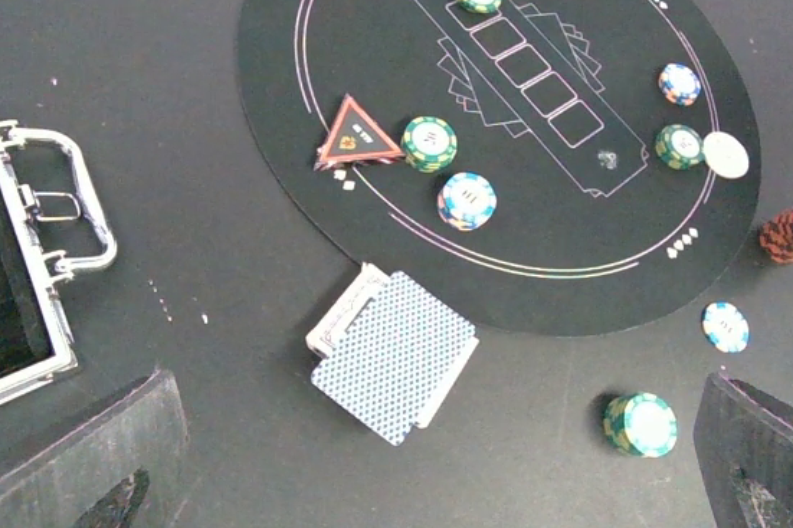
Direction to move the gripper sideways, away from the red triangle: right.
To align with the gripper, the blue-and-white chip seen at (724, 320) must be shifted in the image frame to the left.
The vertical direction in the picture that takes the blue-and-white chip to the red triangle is up.
